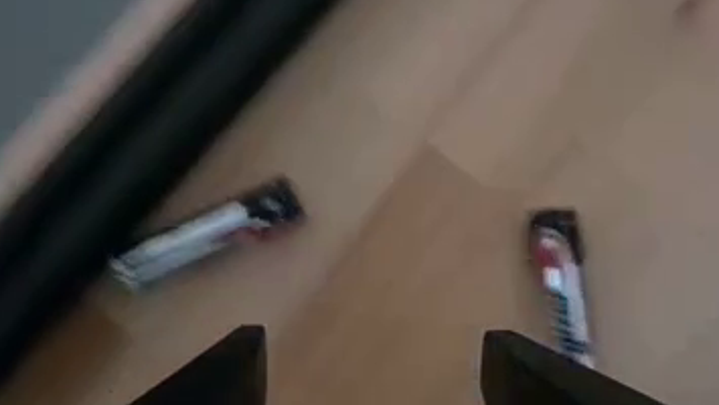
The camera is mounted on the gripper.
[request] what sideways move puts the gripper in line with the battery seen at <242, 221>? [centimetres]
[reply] Left by 2.6 centimetres
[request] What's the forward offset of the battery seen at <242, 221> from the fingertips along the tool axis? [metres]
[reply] 0.042 metres
